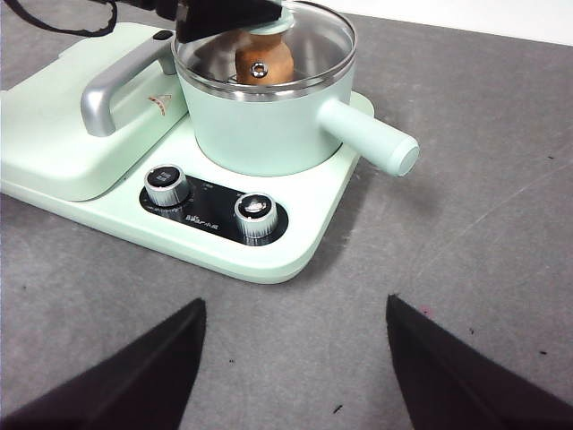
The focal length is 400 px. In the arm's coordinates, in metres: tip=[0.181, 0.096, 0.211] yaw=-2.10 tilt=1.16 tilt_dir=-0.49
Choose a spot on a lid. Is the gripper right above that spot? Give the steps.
Lid: pixel (287, 58)
Spot straight below the gripper: below the picture
Offset right in the picture ≈ -0.012 m
Offset up in the picture ≈ 0.279 m
Picture right, in the arm's axes = (cos(yaw), sin(yaw)) = (cos(-2.10), sin(-2.10)) = (-0.505, -0.863)
Picture up, in the arm's axes = (-sin(yaw), cos(yaw)) = (0.863, -0.505)
Move = offset right * picture right + offset up * picture up = -0.012 * (-0.505, -0.863) + 0.279 * (0.863, -0.505) = (0.247, -0.131) m
Target = tip + move = (0.181, 0.096) + (0.247, -0.131) = (0.428, -0.035) m
Distance to move = sqrt(0.247^2 + (-0.131)^2) = 0.280 m
Lined up (within 0.02 m)? 0.280 >= 0.02, so no
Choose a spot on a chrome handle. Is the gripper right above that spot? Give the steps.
Chrome handle: pixel (96, 114)
Spot straight below the gripper: below the picture
Offset right in the picture ≈ -0.173 m
Offset up in the picture ≈ 0.232 m
Picture right, in the arm's axes = (cos(yaw), sin(yaw)) = (cos(-2.10), sin(-2.10)) = (-0.505, -0.863)
Picture up, in the arm's axes = (-sin(yaw), cos(yaw)) = (0.863, -0.505)
Move = offset right * picture right + offset up * picture up = -0.173 * (-0.505, -0.863) + 0.232 * (0.863, -0.505) = (0.288, 0.032) m
Target = tip + move = (0.181, 0.096) + (0.288, 0.032) = (0.469, 0.128) m
Distance to move = sqrt(0.288^2 + 0.032^2) = 0.290 m
Lined up (within 0.02 m)? 0.290 >= 0.02, so no
